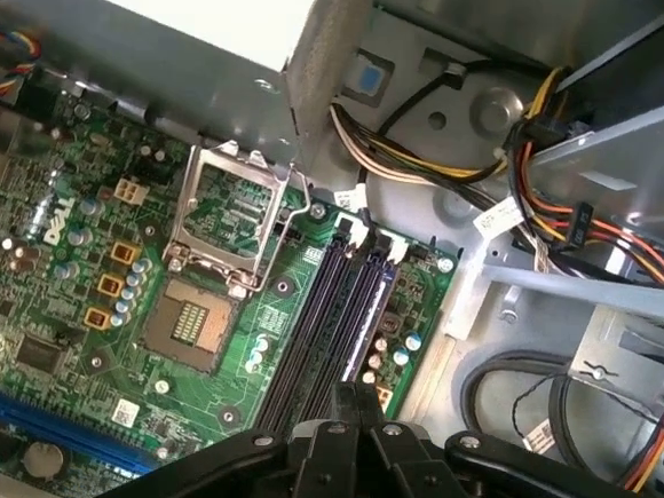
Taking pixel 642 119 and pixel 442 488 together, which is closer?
pixel 442 488

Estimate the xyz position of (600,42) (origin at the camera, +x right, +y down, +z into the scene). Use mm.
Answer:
(114, -87, 194)

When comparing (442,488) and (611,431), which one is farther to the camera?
(611,431)

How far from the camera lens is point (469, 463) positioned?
101mm

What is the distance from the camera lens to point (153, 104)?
0.713 feet

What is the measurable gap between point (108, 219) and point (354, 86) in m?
0.147

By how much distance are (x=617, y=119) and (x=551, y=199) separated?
91mm

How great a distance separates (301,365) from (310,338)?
0.050 feet

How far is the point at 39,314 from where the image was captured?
0.760 ft

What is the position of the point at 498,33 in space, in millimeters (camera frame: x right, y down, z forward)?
(81, -105, 222)

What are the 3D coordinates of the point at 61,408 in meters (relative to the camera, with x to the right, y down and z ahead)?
(-0.144, 0.085, 0.234)

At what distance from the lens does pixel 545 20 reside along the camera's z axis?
0.195m

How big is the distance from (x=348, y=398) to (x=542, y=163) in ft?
0.421

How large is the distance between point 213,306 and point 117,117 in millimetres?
109

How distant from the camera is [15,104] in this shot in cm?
20.5

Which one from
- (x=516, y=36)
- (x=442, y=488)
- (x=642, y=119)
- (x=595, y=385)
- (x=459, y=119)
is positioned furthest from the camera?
(x=459, y=119)

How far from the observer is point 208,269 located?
228 mm

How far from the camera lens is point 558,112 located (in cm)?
20.0

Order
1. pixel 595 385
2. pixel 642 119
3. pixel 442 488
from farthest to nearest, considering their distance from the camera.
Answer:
pixel 595 385, pixel 642 119, pixel 442 488

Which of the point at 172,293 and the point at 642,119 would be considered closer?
the point at 642,119

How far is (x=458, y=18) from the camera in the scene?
227mm

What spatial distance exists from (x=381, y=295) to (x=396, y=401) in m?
0.069

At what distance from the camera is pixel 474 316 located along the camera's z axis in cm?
24.3
